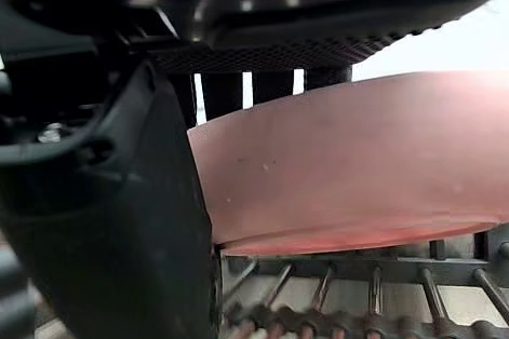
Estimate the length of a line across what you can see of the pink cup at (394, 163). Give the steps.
Real size ≈ 5.2 cm
Edges: (383, 78), (405, 241)
Size in pixels = √((405 − 383)² + (241 − 78)²) = 164 px
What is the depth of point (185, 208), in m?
0.067
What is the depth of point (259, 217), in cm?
10.0
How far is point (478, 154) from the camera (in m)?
0.088
